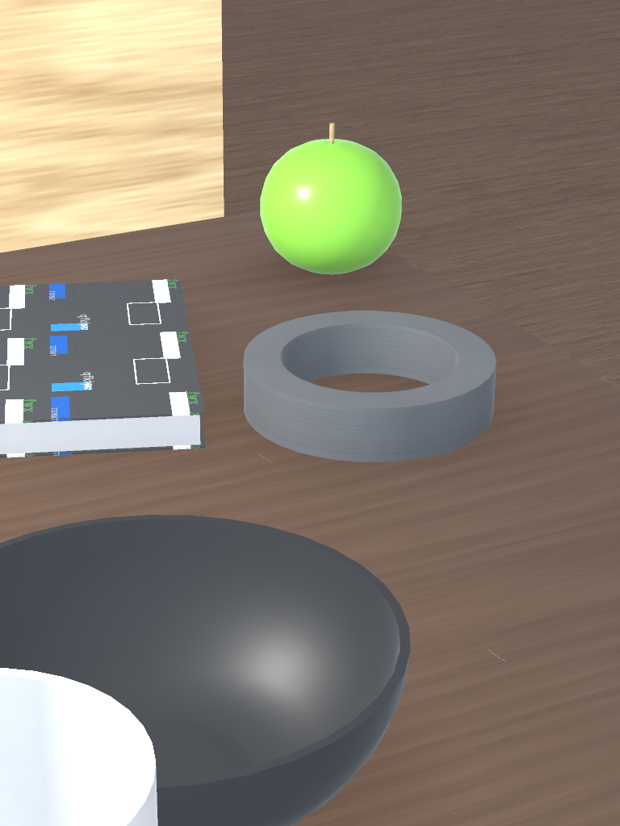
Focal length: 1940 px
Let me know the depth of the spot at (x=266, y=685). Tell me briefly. 0.61 m from the camera.
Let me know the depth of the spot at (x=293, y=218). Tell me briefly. 0.95 m from the camera.
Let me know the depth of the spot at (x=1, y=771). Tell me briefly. 0.45 m from the camera.
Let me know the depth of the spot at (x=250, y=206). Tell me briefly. 3.74 m from the camera.
